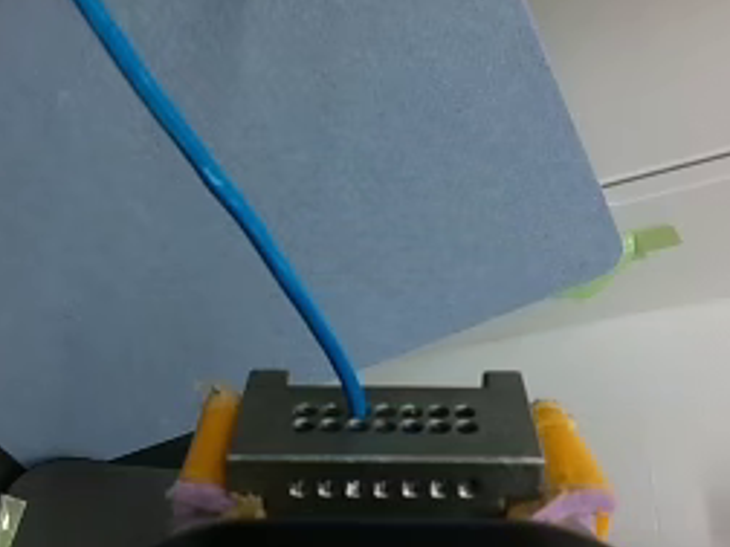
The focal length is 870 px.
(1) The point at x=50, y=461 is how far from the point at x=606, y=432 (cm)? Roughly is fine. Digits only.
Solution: 57
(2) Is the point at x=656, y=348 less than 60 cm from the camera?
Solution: no
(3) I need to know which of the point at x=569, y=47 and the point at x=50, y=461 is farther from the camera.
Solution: point at x=50, y=461
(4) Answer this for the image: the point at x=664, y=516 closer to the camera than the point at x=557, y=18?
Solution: no
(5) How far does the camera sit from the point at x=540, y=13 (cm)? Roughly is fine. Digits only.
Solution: 66
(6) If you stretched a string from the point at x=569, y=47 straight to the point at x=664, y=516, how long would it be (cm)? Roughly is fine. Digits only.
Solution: 45
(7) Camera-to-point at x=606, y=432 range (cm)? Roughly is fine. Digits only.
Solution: 87
